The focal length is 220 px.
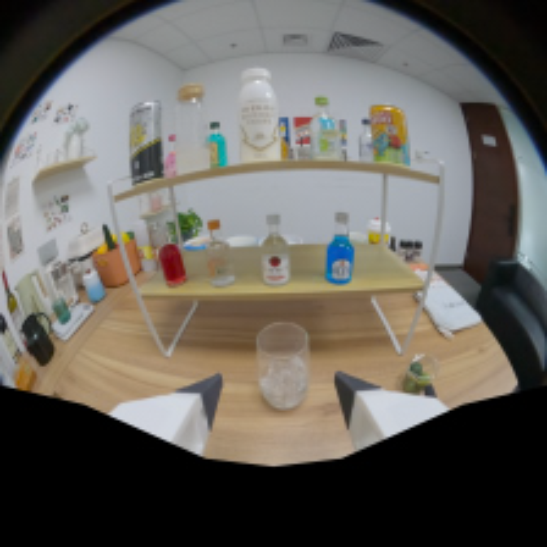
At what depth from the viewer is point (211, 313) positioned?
0.519m

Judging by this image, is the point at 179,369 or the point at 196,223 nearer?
the point at 179,369

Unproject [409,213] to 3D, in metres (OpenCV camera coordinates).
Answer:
(1.476, -0.671, 1.918)

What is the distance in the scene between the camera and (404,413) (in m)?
0.061

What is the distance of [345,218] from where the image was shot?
26.6 cm

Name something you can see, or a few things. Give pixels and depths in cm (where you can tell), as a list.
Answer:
- red label (277, 262): 28.6 cm
- dark can (145, 142): 21.5 cm
- dark door (496, 184)
- red-filled bottle (172, 262): 30.5 cm
- black chair (518, 318)
- large white bottle (257, 115): 20.1 cm

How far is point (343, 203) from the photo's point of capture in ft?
6.387

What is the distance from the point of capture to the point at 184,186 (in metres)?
1.916

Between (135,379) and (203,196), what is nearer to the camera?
(135,379)

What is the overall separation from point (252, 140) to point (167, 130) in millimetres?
1904

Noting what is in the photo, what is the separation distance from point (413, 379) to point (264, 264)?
0.291 m

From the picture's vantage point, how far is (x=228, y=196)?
197.8 cm

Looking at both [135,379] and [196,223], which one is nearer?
[135,379]

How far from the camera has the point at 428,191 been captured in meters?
1.772

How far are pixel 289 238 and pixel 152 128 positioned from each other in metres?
0.621

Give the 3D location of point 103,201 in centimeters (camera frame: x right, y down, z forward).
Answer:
(-97.5, -42.3, 86.8)

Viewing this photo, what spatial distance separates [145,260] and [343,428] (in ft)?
2.789

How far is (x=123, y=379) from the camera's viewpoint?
31.1 cm
